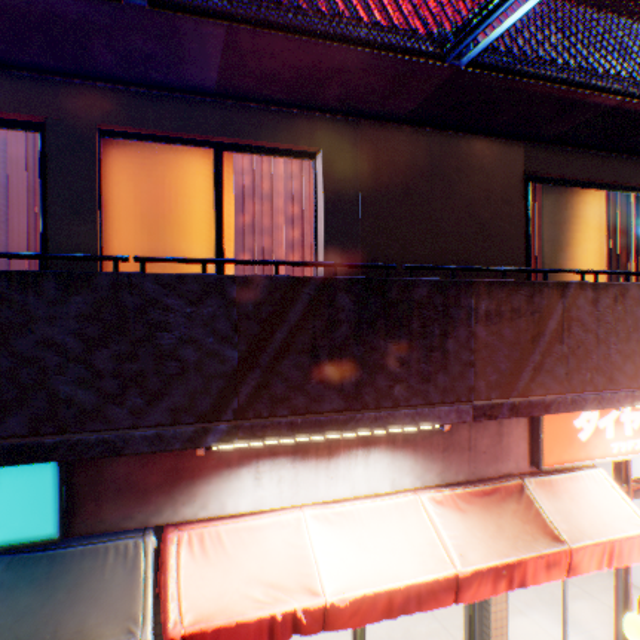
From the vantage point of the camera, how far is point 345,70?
423 centimetres

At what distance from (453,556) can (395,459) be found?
105 cm

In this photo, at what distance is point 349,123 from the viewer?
5.14m

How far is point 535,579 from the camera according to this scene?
4647 millimetres

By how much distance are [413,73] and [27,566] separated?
529cm

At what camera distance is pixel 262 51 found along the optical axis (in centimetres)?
394

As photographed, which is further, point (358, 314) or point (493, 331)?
point (493, 331)

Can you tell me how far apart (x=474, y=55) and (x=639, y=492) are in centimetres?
649

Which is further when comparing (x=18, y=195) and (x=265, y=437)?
(x=18, y=195)

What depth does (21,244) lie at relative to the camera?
4.50m

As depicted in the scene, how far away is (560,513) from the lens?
516 cm

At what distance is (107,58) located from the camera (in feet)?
13.3

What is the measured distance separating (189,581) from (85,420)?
5.92 feet

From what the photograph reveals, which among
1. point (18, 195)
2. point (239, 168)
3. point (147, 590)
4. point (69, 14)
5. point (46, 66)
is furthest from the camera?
point (239, 168)

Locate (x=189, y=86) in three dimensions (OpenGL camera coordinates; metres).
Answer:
(-1.22, 2.19, -4.53)

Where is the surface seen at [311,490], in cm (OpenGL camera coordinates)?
(-8, -170, -472)

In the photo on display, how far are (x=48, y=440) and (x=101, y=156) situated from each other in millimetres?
2726

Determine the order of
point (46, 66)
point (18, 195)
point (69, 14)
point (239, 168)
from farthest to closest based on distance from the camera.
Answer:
point (239, 168) → point (18, 195) → point (46, 66) → point (69, 14)

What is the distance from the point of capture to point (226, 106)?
4.75 metres

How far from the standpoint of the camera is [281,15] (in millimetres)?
3684

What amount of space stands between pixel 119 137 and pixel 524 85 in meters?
3.88

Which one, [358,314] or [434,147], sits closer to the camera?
[358,314]

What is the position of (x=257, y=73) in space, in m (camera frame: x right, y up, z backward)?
(-0.55, 2.20, -4.29)
